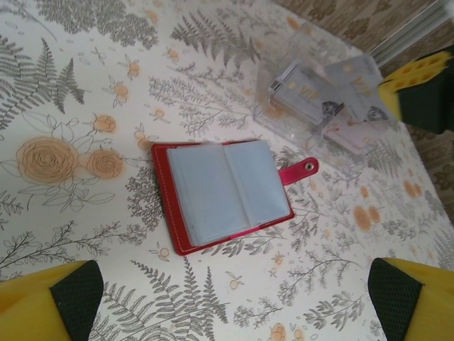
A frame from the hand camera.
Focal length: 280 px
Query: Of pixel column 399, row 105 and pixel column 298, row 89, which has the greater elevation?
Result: pixel column 399, row 105
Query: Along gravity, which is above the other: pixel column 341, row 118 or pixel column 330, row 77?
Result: pixel column 330, row 77
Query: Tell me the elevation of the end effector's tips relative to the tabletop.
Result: roughly 14.8 cm
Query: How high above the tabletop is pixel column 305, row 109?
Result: roughly 3.6 cm
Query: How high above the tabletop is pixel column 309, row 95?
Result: roughly 5.3 cm
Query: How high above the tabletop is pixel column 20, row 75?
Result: roughly 0.0 cm
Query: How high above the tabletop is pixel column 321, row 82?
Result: roughly 7.4 cm
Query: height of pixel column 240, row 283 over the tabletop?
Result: roughly 0.0 cm
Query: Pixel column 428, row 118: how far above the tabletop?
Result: roughly 16.3 cm
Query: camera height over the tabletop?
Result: roughly 23.0 cm
